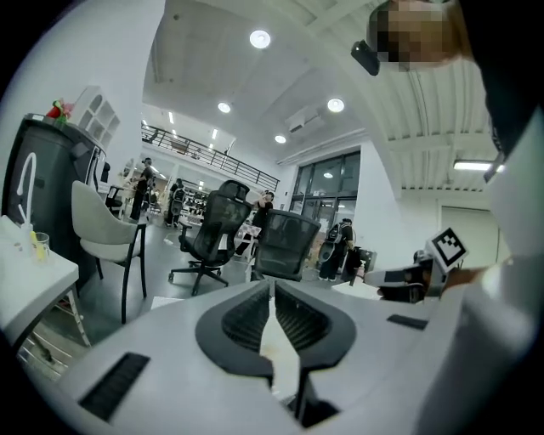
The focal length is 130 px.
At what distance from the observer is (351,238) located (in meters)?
2.779

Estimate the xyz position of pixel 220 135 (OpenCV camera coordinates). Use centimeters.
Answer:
(-263.9, -434.6, 581.7)

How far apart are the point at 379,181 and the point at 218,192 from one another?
13.987ft

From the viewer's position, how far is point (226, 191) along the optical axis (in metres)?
1.139

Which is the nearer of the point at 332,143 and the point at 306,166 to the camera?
the point at 332,143

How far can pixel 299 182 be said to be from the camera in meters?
6.627

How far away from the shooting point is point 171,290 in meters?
0.939

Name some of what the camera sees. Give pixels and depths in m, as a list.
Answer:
- railed mezzanine (204, 153): 5.283 m

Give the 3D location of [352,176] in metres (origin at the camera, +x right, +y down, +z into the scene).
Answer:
(3.056, -1.568, 4.221)

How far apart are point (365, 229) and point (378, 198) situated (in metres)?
0.983

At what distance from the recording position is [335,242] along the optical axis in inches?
104.67

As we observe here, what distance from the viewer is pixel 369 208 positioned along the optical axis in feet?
10.444

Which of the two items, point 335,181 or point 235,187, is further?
point 335,181

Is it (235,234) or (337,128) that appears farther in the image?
(337,128)

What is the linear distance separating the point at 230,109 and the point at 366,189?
6.523 m

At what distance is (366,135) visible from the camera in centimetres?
353.1

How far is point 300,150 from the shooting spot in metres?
6.130

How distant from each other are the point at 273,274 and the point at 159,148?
21.807 feet
